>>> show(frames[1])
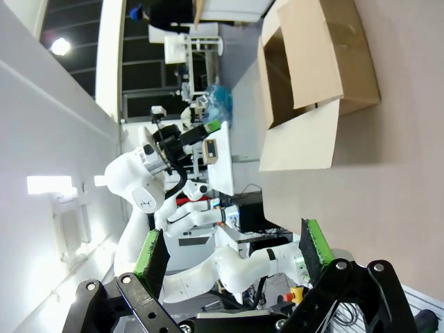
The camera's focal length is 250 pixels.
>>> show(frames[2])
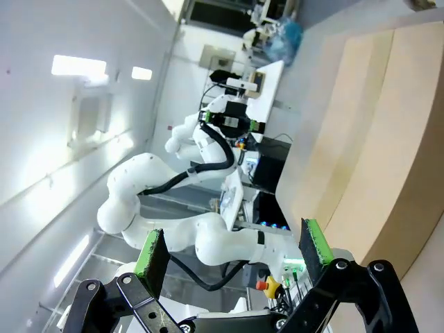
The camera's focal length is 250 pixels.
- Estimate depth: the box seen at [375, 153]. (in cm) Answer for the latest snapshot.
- 27 cm.
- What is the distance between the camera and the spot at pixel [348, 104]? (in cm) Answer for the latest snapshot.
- 35 cm.
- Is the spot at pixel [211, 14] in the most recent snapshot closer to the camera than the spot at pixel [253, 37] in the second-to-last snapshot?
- No.
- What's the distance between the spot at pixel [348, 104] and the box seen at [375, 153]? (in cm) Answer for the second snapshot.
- 12 cm.
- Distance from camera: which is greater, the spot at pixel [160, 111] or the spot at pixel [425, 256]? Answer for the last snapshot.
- The spot at pixel [160, 111].
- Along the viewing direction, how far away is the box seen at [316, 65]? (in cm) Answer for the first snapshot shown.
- 42 cm.
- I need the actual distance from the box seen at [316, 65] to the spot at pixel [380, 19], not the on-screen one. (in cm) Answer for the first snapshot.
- 17 cm.
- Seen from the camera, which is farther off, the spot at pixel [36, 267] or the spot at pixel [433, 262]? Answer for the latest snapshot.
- The spot at pixel [36, 267].
